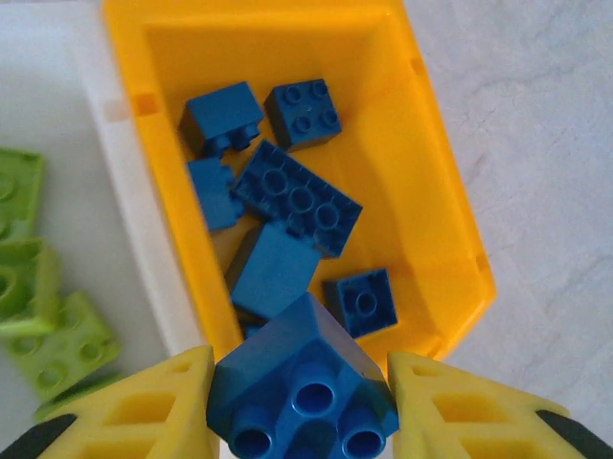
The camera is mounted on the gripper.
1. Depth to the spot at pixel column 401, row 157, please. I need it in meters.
0.169
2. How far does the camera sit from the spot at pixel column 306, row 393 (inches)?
2.9
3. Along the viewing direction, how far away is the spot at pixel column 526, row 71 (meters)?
0.304
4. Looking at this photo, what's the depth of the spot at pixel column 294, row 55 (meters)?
0.162
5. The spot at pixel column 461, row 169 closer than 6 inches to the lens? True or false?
False.
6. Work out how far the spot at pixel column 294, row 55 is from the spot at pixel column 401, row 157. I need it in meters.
0.065
